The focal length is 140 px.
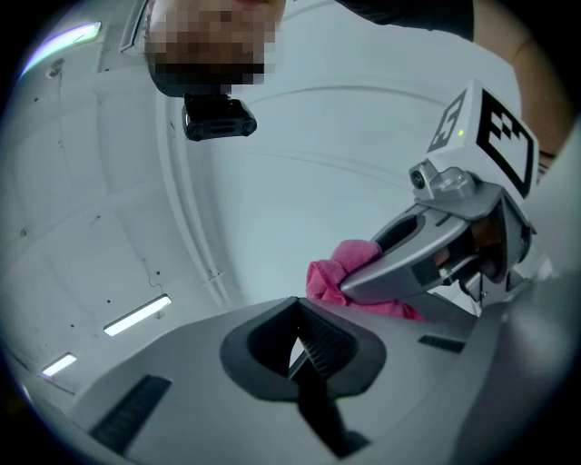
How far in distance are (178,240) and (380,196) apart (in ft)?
7.776

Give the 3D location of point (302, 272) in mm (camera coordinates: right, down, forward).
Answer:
(75, 278, 954)

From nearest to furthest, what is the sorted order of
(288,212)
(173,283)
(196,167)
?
(288,212) < (196,167) < (173,283)

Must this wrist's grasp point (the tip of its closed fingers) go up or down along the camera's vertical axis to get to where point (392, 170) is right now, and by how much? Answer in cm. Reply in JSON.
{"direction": "up", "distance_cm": 26.5}

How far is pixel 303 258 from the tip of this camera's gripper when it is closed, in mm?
793

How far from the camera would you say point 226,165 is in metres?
1.049

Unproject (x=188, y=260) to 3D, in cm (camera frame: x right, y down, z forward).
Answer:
(-169.0, 44.4, 190.5)

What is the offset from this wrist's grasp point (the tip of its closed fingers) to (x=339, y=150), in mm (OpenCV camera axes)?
(176, -373, 357)

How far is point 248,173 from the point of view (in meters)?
0.900

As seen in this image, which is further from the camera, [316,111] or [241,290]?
[241,290]

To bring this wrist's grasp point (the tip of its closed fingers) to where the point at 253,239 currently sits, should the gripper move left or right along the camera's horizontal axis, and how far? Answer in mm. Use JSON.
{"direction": "left", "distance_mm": 360}

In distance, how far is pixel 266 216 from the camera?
3.166 ft

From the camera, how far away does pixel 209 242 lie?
1.964 metres

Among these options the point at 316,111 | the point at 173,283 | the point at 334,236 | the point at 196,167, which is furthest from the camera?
the point at 173,283

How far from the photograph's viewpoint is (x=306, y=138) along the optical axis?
0.530 metres

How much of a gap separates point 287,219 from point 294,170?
0.984 ft

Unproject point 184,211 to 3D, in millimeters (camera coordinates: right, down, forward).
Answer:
(-1137, -232, 1229)

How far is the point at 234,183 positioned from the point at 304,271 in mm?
905

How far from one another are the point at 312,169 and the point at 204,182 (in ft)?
5.283

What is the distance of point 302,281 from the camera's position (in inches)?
39.75

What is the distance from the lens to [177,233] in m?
1.645

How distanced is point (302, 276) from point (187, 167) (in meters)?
1.402

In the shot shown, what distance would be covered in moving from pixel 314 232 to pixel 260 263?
0.827m

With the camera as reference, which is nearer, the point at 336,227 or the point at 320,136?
the point at 320,136

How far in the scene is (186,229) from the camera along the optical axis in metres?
1.290

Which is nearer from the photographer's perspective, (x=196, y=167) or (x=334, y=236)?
(x=334, y=236)

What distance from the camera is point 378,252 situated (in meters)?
0.103
